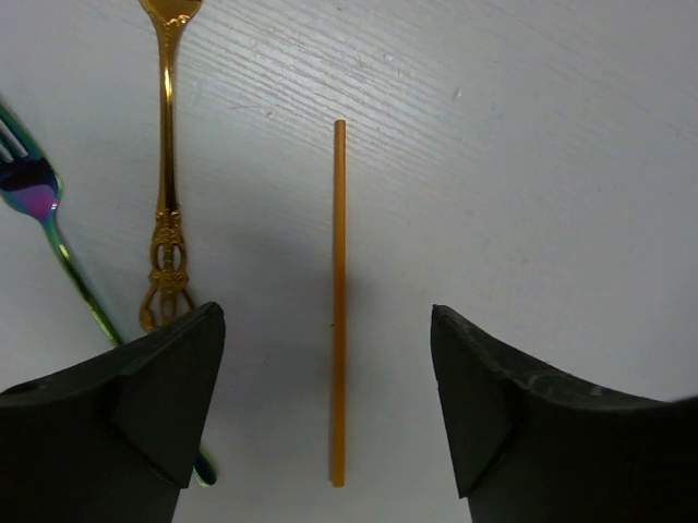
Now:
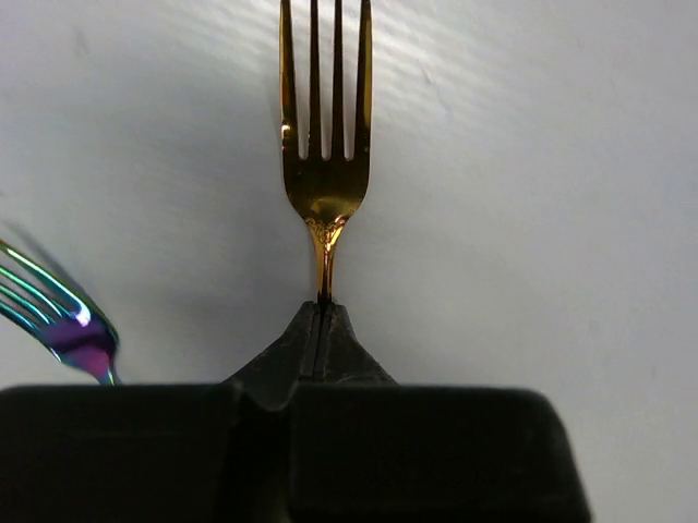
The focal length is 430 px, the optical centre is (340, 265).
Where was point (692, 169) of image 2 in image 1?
[525, 67]
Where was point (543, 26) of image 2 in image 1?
out of view
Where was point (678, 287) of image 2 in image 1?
[529, 170]
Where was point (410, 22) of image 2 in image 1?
out of view
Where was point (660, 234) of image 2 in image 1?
[508, 121]
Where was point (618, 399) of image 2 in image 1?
[493, 275]
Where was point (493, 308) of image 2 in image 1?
[378, 177]
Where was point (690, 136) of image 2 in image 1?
[520, 40]
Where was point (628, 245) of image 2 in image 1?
[484, 129]
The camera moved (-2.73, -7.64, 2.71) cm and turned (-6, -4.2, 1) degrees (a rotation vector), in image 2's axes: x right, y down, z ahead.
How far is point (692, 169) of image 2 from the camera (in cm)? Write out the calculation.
Match in image 1: (525, 67)
Lens distortion: small
Without the rotation = (525, 67) rotated by (6, 4.2, -1) degrees = (572, -3)
Disparity in y = -3 - 169 = -172 px
Pixels from centre = -3 - 265 = -268 px
Depth = (focal length * move down - pixels from centre * move ahead) / disparity = (430 * (-7.64) - (-268) * 2.71) / (-172) = (-3285.2 - (-726.28)) / (-172) = -2558.92 / (-172) = 14.9 cm
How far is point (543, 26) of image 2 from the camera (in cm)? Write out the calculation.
Match in image 1: out of view, so can't triangulate
Depth by eye: about 12.6 cm
